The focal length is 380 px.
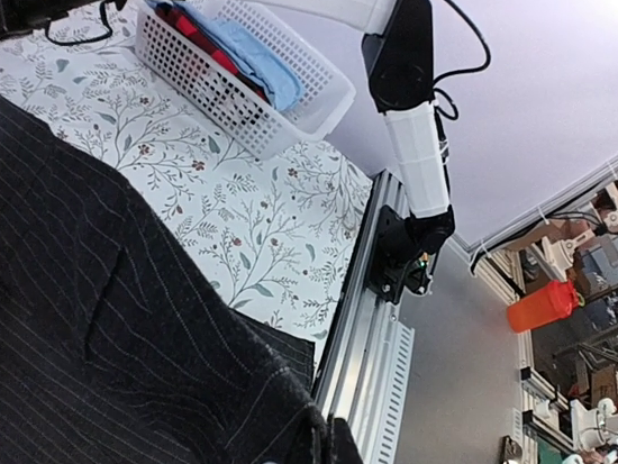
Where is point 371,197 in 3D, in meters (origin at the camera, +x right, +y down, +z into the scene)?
(0.119, -0.066, 0.721)

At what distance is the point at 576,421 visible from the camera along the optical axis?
749 millimetres

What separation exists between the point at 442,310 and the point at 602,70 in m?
0.540

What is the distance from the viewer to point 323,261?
1.757 ft

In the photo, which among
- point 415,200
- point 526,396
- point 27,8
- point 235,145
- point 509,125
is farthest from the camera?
point 526,396

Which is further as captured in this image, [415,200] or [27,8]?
[415,200]

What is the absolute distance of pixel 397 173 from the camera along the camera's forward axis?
78.9 centimetres

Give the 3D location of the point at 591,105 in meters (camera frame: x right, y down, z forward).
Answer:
(0.521, -0.239, 0.550)

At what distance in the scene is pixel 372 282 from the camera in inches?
22.00

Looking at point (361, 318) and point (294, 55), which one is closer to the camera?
point (361, 318)

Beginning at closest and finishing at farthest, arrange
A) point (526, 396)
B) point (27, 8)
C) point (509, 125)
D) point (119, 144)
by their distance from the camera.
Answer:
point (27, 8), point (119, 144), point (509, 125), point (526, 396)

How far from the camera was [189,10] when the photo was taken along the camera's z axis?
408 millimetres

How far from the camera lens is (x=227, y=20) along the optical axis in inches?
24.66

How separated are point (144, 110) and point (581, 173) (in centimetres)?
79.8

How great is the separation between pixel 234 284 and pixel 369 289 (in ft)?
0.725

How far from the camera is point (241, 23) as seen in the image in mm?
629

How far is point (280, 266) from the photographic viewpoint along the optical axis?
481 millimetres

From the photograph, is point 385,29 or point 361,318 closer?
point 385,29

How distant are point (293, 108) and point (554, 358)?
10.486 ft

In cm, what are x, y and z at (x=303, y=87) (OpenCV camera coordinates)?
(-1.0, -26.3, 66.2)

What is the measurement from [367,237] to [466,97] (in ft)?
1.041

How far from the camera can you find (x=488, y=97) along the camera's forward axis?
2.013 ft

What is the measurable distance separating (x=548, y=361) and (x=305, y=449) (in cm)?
333.9
